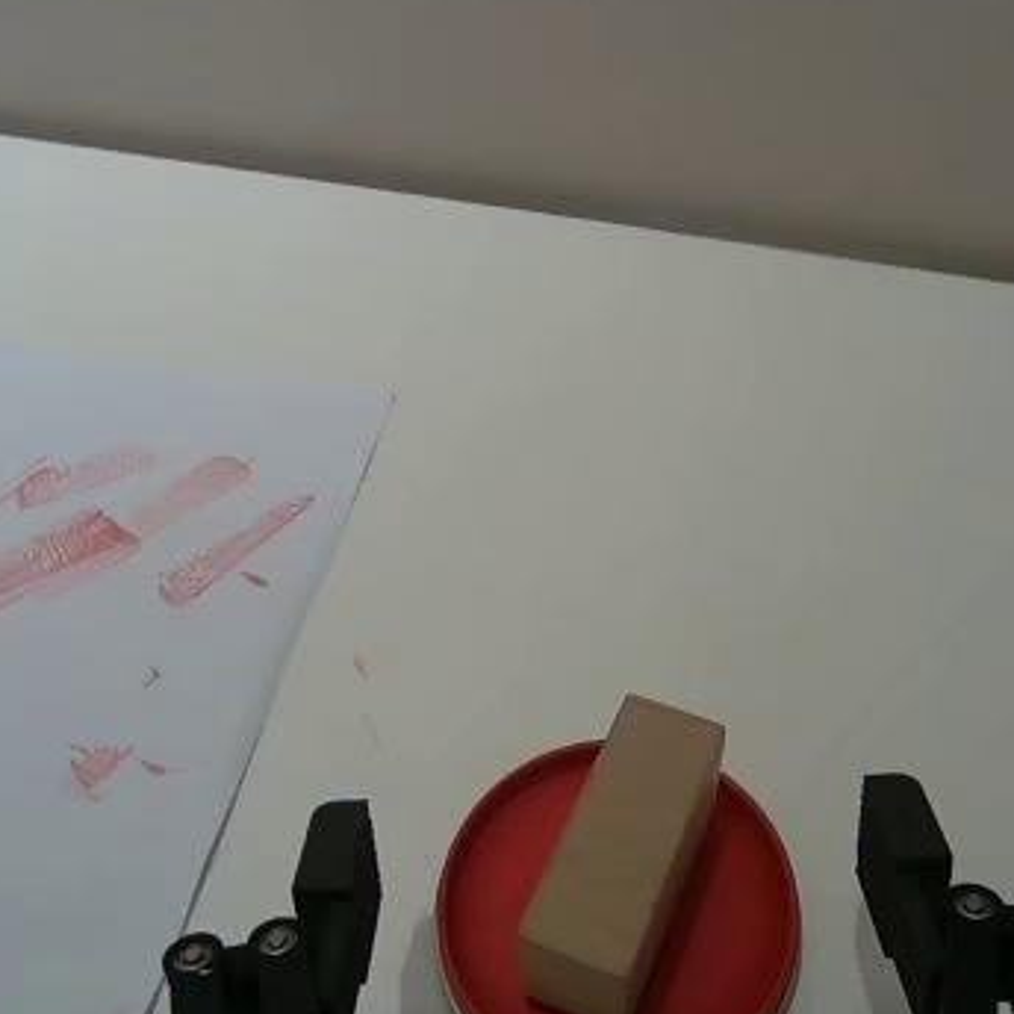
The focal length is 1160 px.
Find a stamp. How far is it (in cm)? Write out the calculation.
Position in the image: (626, 868)
Endpoints: (560, 1011), (677, 712)
Apparent span = √((677 - 560)² + (1011 - 712)²) = 321 px
Actual span ≈ 5.1 cm
Distance from the camera = focal length · actual span / apparent span = 1160 · 5.1 / 321 = 18.4 cm
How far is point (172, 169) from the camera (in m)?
0.342
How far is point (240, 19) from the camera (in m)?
0.357
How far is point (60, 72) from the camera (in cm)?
38.2
